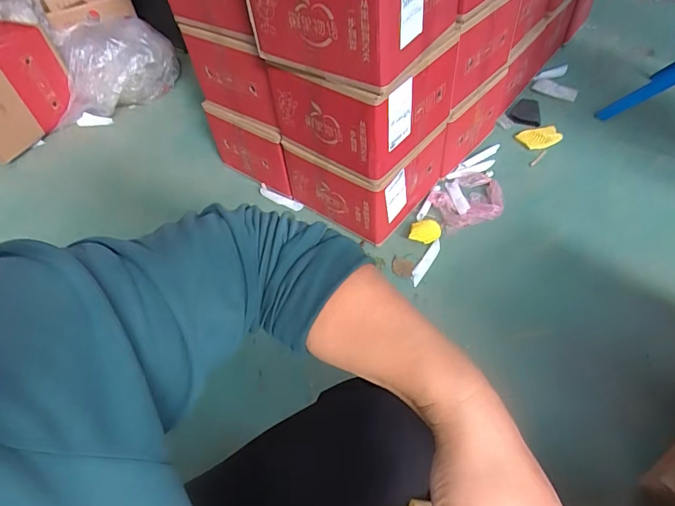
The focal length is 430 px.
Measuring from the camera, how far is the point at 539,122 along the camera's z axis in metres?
1.336

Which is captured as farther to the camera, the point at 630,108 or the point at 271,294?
the point at 630,108

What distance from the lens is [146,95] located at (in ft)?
5.350

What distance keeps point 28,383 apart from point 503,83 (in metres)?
1.276

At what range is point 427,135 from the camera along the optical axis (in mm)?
983

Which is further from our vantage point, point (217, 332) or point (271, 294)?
point (271, 294)

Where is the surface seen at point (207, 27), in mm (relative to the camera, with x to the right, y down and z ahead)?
(-301, -522, 1004)

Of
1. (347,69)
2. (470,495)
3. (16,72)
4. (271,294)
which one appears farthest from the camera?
(16,72)

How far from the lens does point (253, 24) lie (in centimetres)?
93.8

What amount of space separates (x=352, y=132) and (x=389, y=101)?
0.110m

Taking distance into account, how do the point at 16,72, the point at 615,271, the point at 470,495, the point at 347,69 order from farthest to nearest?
the point at 16,72, the point at 615,271, the point at 347,69, the point at 470,495

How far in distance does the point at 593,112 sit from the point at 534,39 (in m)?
0.290

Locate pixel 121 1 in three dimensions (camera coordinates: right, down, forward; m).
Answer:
(-1.023, -1.194, 2.056)

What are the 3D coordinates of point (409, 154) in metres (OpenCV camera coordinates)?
(0.159, -0.218, 0.962)

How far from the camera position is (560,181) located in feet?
3.923

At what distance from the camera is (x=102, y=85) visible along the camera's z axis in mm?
1549

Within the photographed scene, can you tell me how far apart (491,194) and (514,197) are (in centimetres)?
7.3

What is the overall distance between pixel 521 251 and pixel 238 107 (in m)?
0.808

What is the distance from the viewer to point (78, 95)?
1594mm

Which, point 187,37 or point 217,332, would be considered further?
point 187,37

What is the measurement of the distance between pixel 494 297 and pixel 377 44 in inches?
26.65

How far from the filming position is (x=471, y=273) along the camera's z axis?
1.081m

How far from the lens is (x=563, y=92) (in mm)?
1386
